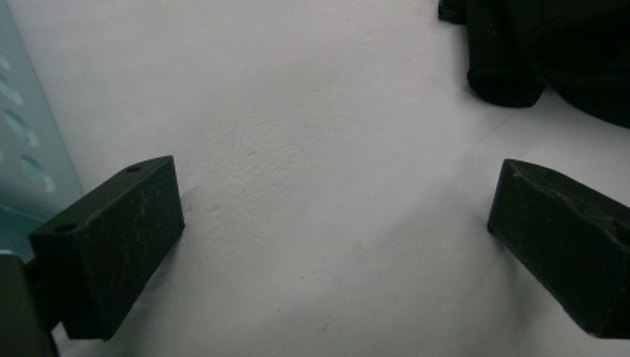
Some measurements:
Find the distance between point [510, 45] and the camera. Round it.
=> 11 cm
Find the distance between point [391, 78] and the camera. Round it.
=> 12 cm
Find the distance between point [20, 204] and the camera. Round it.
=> 7 cm
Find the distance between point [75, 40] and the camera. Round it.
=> 12 cm
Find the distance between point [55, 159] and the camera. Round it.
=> 9 cm
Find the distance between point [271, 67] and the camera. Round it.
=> 12 cm
